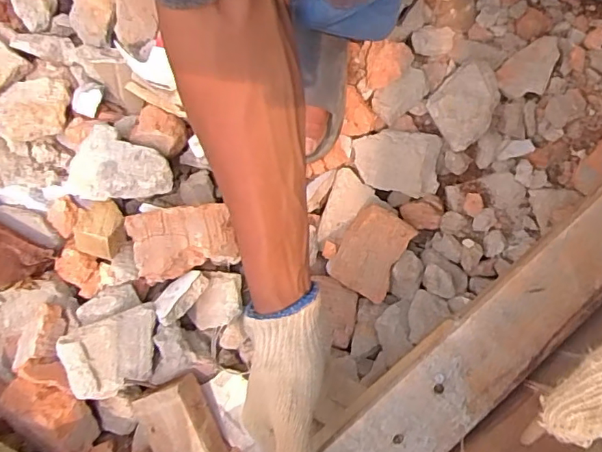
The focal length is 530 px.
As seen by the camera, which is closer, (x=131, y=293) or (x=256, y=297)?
(x=256, y=297)

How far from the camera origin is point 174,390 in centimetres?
49.4

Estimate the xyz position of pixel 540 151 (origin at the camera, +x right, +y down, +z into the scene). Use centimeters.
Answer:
(24.4, -7.7, 52.4)

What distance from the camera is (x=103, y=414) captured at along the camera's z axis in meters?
0.558

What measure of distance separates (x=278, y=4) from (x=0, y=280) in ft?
1.332

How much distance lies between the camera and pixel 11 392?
54.1cm

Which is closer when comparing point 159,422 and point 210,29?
point 210,29

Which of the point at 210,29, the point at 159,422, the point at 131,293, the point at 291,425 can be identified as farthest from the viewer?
the point at 131,293

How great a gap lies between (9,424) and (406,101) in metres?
0.523

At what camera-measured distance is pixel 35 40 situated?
0.597 meters

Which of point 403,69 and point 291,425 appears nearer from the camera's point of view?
point 291,425

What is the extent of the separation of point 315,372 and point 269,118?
0.180 meters

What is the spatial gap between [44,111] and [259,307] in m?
0.373

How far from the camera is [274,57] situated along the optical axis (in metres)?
0.325

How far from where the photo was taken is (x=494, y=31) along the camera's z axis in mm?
564

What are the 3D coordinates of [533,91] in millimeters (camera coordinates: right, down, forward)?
(238, -138, 526)

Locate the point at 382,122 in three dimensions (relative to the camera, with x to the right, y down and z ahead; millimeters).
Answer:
(88, -112, 564)

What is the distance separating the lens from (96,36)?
0.614 metres

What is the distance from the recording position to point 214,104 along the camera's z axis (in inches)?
12.84

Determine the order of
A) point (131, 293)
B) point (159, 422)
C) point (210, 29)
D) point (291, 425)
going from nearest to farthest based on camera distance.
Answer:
1. point (210, 29)
2. point (291, 425)
3. point (159, 422)
4. point (131, 293)

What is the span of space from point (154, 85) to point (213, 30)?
276 mm

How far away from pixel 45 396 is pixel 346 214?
1.122ft

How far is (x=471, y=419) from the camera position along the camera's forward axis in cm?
35.7
